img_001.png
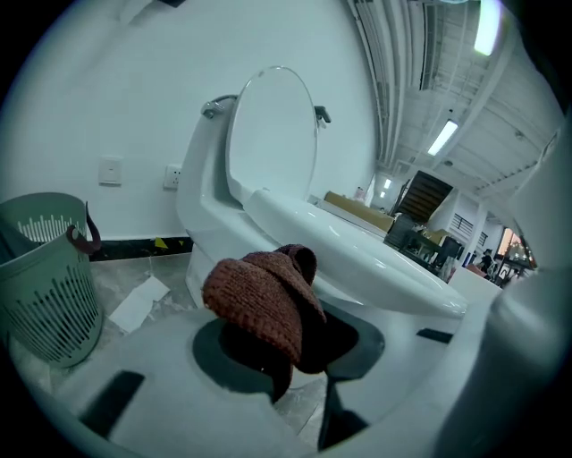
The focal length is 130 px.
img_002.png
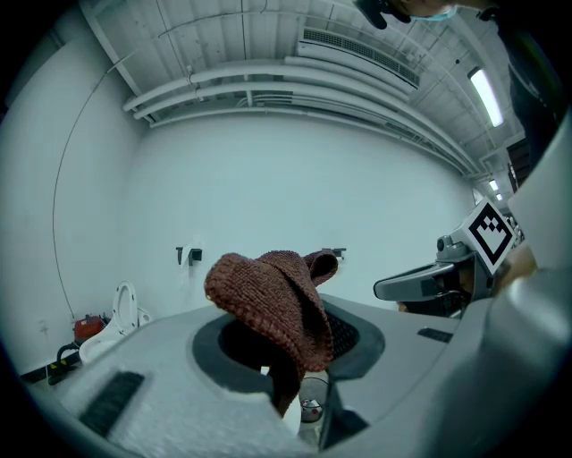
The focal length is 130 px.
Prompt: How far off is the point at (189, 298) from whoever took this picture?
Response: 35.3 inches.

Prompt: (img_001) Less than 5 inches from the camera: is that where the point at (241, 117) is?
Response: Nope.

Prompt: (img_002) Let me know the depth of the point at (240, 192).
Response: That's 42.0 inches.

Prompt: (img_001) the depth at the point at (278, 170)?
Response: That's 13.6 inches.

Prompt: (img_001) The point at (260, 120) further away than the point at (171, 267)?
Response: Nope.

